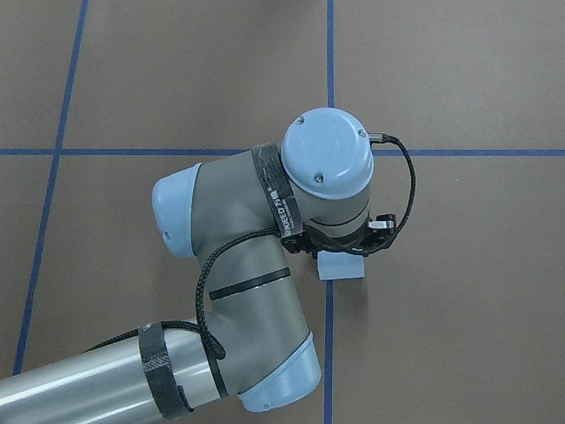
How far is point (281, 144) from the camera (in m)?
0.522
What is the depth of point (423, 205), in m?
0.866
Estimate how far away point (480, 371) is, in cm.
79.0
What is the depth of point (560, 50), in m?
0.973
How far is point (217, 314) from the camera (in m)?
0.527
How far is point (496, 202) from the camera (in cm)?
87.3
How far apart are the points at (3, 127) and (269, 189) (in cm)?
60.1
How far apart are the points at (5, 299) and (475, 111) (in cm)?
71.9
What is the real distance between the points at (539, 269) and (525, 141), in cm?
19.7
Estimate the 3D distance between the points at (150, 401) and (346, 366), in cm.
33.9
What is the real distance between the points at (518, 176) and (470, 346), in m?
0.264
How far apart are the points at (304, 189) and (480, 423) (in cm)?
42.5
